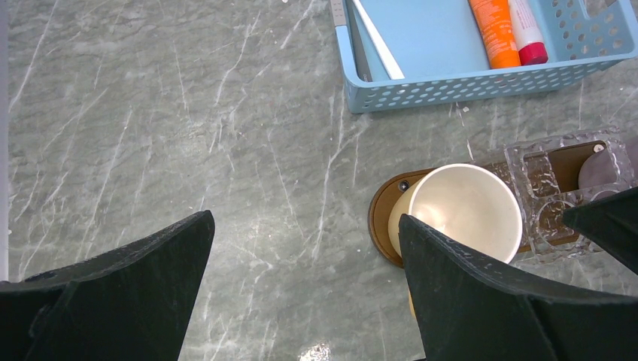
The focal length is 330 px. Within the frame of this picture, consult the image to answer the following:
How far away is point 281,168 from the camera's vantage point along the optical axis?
0.36 meters

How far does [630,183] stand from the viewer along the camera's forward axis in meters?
0.28

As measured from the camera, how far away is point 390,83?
29.4 centimetres

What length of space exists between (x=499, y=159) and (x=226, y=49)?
0.32 metres

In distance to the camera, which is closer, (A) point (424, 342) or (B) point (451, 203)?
(A) point (424, 342)

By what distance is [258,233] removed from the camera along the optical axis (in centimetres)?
34.3

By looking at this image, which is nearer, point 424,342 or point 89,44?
point 424,342

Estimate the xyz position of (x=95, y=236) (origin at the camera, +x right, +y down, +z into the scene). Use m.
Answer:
(-0.232, 0.056, 0.335)

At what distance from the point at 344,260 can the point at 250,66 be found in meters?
0.25

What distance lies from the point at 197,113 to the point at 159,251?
298 mm

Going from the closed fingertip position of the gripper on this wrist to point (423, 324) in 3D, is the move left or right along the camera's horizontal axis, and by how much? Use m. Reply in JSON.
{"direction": "right", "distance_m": 0.043}

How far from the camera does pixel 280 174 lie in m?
0.36

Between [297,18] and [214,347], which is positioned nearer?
[214,347]

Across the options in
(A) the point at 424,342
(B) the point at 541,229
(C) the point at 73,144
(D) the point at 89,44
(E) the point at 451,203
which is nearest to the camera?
(A) the point at 424,342

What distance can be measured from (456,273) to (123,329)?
8.8cm

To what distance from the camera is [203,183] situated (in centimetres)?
35.1

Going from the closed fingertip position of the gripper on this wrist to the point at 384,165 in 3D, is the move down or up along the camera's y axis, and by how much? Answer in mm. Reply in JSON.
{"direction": "up", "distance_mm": 37}

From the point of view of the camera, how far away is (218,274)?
0.33 metres

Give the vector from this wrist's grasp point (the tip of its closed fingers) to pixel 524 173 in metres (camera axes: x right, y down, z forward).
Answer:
(0.167, -0.025, 0.103)

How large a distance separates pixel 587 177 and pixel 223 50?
417 mm

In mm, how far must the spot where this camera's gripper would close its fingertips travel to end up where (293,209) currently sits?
202

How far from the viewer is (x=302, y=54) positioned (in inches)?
15.20

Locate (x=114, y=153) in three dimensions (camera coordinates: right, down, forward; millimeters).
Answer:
(-223, -32, 353)

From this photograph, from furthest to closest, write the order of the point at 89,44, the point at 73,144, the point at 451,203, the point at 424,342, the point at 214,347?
the point at 89,44 > the point at 73,144 > the point at 214,347 > the point at 451,203 > the point at 424,342

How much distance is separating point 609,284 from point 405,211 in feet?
0.96

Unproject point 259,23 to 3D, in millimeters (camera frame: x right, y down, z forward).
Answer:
(-71, -193, 392)

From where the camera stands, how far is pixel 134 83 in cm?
36.9
